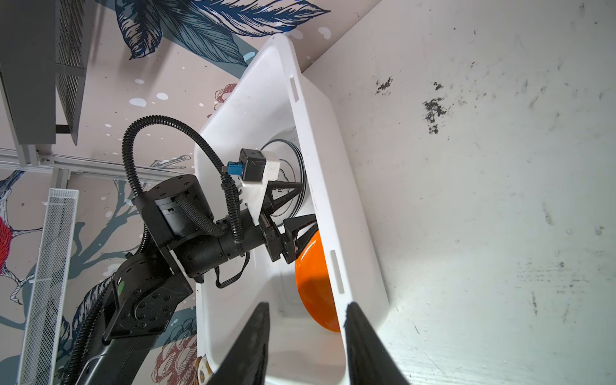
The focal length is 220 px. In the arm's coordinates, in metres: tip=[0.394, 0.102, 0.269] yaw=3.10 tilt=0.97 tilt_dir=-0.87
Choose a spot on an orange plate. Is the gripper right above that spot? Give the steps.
Orange plate: pixel (311, 274)
Where the gripper would land: (444, 259)
Error right in the image ≈ -0.198 m
Error up in the image ≈ -0.036 m
Image right, in the arm's axes = (cos(yaw), sin(yaw)) = (cos(3.10), sin(3.10)) = (-0.999, 0.042)
Image up, in the arm's axes = (-sin(yaw), cos(yaw)) = (-0.042, -0.999)
Move = error right × image right + error up × image up = -0.198 × (-0.999, 0.042) + (-0.036) × (-0.042, -0.999) = (0.199, 0.028) m
New position = tip + move = (0.394, 0.102) + (0.199, 0.028) = (0.593, 0.130) m
Length of the move = √(0.199² + 0.028²) = 0.201 m
Lined up (within 0.02 m)? 0.201 ≥ 0.02, so no
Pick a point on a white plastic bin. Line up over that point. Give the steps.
White plastic bin: pixel (274, 102)
Where the gripper would land: (444, 259)
Error right in the image ≈ -0.241 m
Error up in the image ≈ 0.266 m
Image right, in the arm's axes = (cos(yaw), sin(yaw)) = (cos(3.10), sin(3.10)) = (-0.999, 0.042)
Image up, in the arm's axes = (-sin(yaw), cos(yaw)) = (-0.042, -0.999)
Move = error right × image right + error up × image up = -0.241 × (-0.999, 0.042) + 0.266 × (-0.042, -0.999) = (0.230, -0.276) m
New position = tip + move = (0.394, 0.102) + (0.230, -0.276) = (0.624, -0.174) m
Length of the move = √(0.230² + (-0.276)²) = 0.359 m
Lined up to begin with (within 0.02 m)? 0.359 ≥ 0.02, so no
